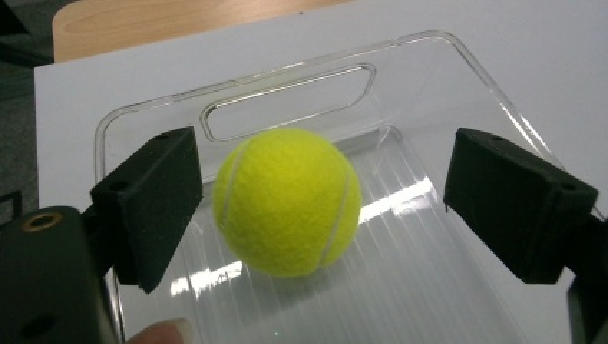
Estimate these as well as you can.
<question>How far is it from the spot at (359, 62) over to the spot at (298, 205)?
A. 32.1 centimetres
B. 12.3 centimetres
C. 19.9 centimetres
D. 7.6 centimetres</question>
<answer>D.</answer>
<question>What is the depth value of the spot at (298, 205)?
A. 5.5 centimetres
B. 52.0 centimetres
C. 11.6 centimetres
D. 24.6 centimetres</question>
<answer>C.</answer>
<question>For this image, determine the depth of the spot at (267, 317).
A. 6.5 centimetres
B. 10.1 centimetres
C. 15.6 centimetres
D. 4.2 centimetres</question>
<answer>C.</answer>
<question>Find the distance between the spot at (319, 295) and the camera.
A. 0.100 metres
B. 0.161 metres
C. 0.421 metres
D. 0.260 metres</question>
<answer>B.</answer>
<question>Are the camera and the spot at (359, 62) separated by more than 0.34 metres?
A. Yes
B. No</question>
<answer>B.</answer>
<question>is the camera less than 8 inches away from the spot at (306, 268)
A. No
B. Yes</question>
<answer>B.</answer>
